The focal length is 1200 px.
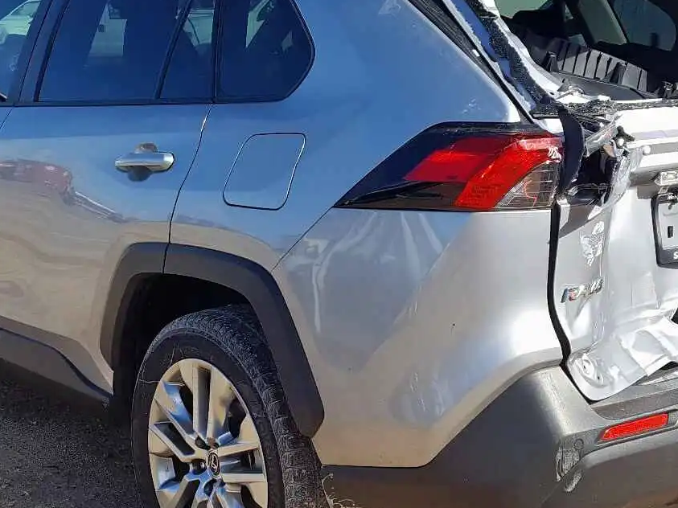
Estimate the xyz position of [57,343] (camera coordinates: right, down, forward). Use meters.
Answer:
(-0.90, 0.29, 3.84)

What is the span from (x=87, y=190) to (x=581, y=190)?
155cm

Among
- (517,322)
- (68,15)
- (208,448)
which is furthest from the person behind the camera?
(68,15)

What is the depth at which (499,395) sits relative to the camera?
2639 millimetres

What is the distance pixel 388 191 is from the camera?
8.89 feet

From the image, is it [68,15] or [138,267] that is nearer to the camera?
[138,267]

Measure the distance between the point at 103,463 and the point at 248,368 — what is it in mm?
1600

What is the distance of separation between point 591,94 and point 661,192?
1.05 feet

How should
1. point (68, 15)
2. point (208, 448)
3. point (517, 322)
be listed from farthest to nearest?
point (68, 15)
point (208, 448)
point (517, 322)

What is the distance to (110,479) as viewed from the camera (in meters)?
4.26

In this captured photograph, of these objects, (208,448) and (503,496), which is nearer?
(503,496)

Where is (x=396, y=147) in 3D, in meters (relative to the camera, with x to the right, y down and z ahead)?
(0.13, -0.24, 2.72)

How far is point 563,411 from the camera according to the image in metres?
2.64

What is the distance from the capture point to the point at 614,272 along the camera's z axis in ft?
9.35

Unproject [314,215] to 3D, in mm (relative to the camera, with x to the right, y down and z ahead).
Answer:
(-57, -90, 2838)

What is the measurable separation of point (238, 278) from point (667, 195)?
1.08m

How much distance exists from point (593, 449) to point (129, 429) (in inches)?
66.1

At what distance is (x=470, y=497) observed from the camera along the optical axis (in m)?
2.72

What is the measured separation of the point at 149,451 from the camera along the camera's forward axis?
346 centimetres

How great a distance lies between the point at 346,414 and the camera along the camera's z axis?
9.25 ft

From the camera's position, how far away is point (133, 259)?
336cm

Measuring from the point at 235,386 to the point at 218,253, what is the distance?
0.34 meters

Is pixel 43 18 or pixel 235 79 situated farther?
pixel 43 18
